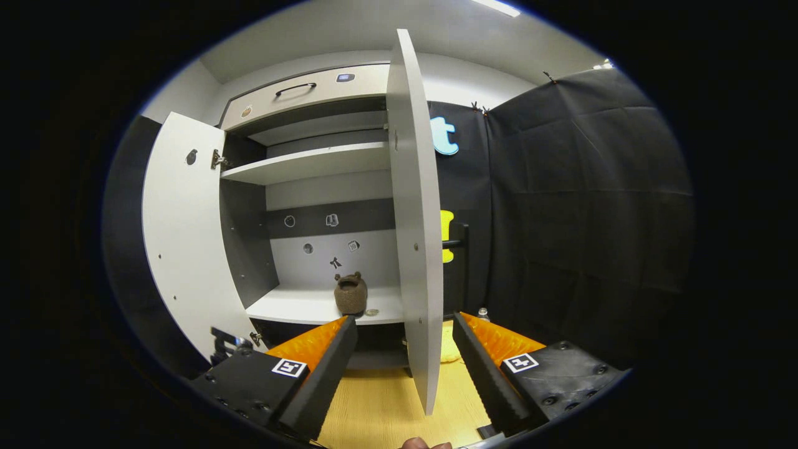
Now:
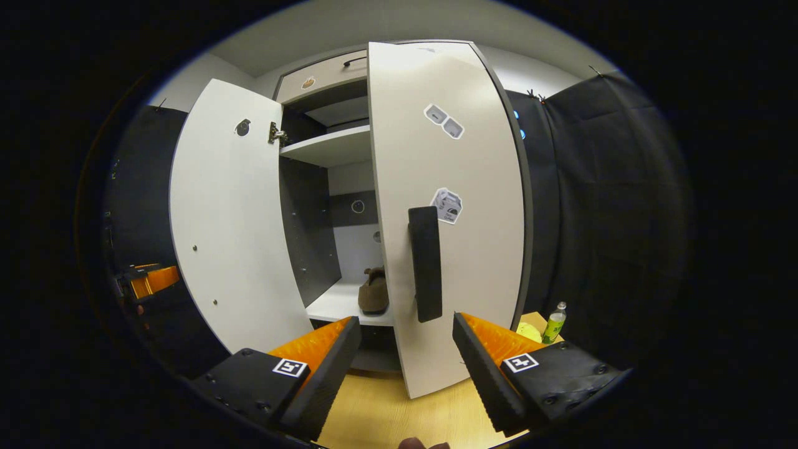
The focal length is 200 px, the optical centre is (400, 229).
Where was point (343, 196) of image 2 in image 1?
[277, 212]
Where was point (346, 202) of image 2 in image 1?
[280, 217]
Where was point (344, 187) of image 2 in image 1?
[279, 203]
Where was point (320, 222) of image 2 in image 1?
[257, 235]
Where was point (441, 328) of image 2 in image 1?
hidden
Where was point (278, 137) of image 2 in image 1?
[219, 163]
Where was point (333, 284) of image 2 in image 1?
[272, 289]
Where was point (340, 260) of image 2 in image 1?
[277, 268]
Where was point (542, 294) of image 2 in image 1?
[480, 299]
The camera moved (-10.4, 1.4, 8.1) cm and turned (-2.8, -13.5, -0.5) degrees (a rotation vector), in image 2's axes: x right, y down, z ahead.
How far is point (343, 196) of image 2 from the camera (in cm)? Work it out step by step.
Same point in image 1: (277, 212)
Lens distortion: too large to triangulate
Estimated depth ~ 66.6 cm
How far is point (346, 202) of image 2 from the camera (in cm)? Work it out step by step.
Same point in image 1: (280, 217)
Lens distortion: too large to triangulate
Estimated depth ~ 66.8 cm
